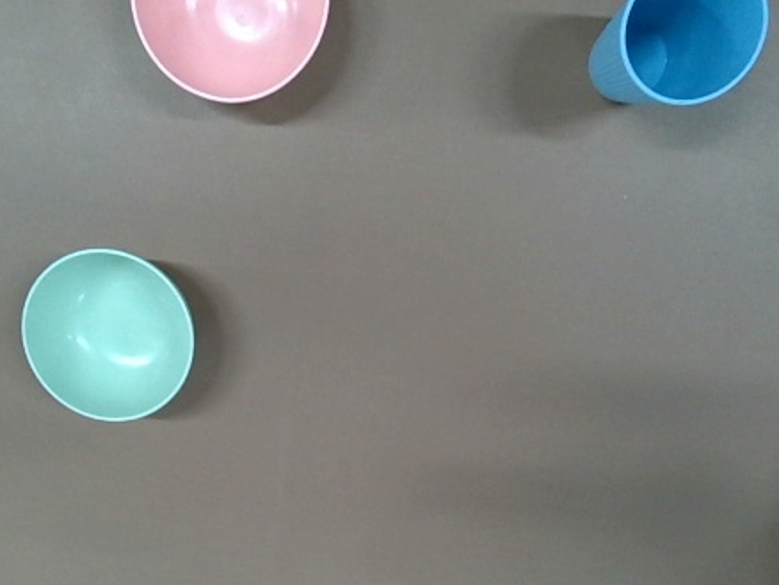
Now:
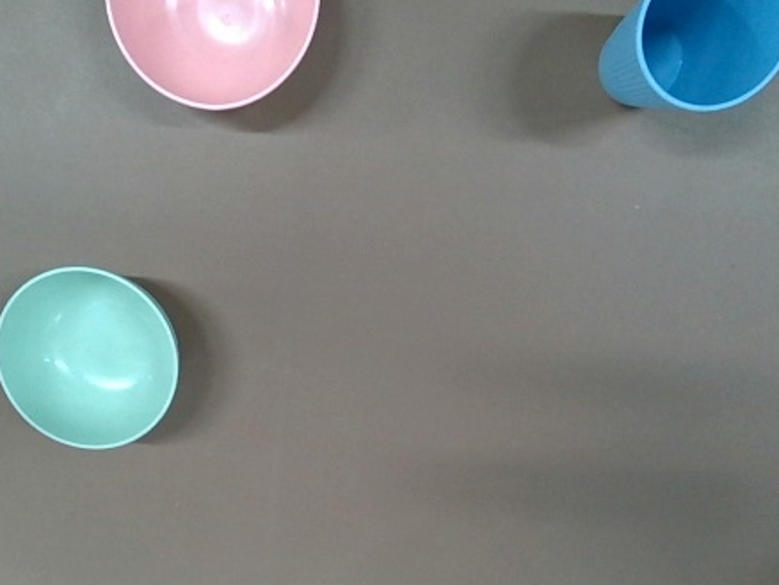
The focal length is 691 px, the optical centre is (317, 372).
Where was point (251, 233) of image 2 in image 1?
[263, 219]
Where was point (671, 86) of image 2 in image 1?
[656, 83]
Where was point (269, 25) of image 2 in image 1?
[282, 25]
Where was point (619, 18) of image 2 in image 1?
[607, 20]
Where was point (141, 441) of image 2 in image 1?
[156, 415]
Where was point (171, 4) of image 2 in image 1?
[191, 5]
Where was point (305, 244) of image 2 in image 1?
[313, 230]
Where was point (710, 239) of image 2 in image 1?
[693, 227]
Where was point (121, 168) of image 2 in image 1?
[142, 157]
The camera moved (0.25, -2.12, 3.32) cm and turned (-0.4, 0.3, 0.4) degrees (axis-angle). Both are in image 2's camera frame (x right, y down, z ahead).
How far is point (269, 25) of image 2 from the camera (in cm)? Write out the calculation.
In image 1: (282, 25)
Lens distortion: small
Corrected for the turn = (282, 25) rotated by (0.4, -0.3, -0.4) degrees = (276, 19)
Shift in x = 276 - 269 = 7 px, too small to triangulate
Depth ~ 46.5 cm
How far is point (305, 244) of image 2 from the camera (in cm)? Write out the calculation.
In image 1: (313, 230)
Lens distortion: small
Corrected for the turn = (313, 230) rotated by (0.4, -0.3, -0.4) degrees = (308, 225)
Shift in y = 225 - 244 = -19 px
Pixels from centre = 225 - 372 = -147 px
Depth = (focal length * move down - pixels from centre * move ahead) / shift = (691 * (-2.12) - (-147) * 3.32) / (-19) = (-1464.92 - (-488.04)) / (-19) = -976.88 / (-19) = 51.4 cm
